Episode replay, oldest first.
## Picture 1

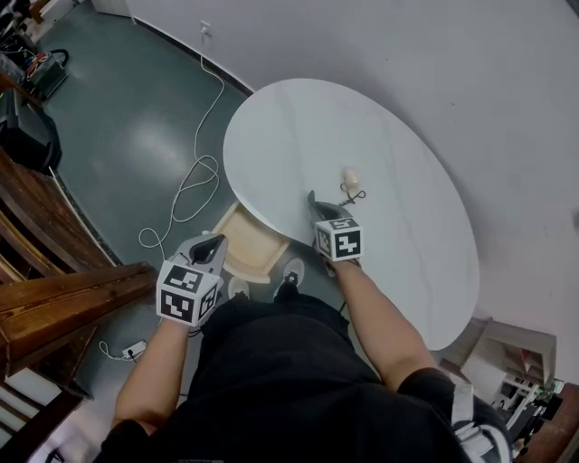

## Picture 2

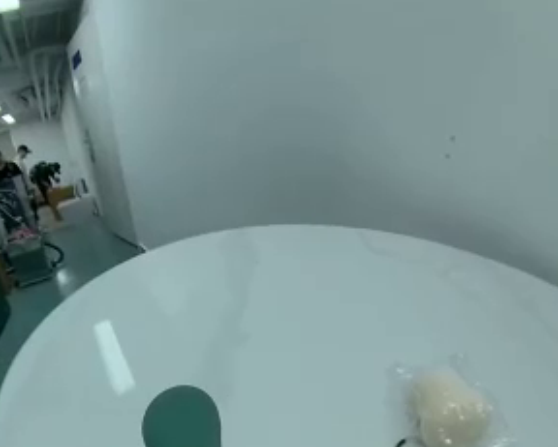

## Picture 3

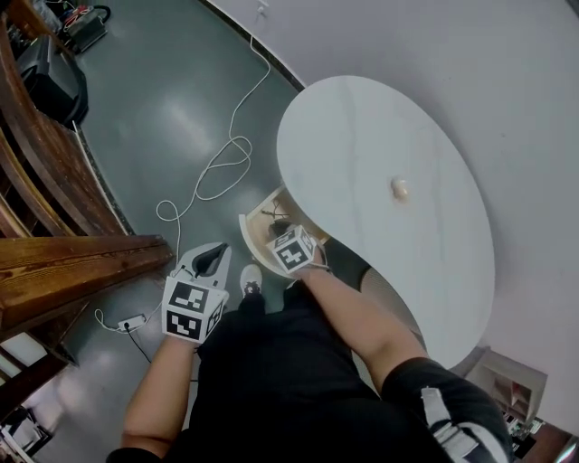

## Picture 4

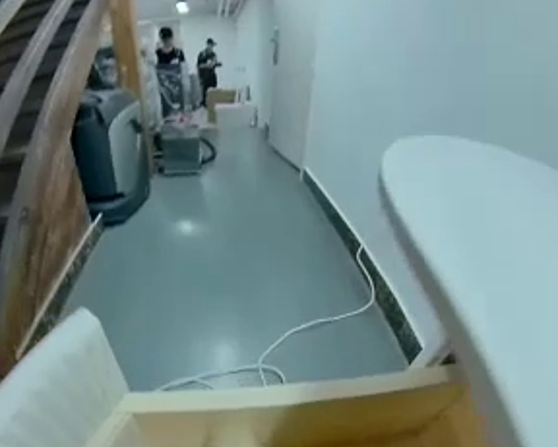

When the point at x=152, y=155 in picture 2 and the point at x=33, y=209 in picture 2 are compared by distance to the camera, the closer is the point at x=152, y=155 in picture 2.
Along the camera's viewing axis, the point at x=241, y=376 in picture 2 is 0.2 m out.
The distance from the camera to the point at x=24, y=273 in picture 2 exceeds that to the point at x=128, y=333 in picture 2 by 1.5 m.
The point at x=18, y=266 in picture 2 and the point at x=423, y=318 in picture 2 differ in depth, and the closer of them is the point at x=423, y=318 in picture 2.
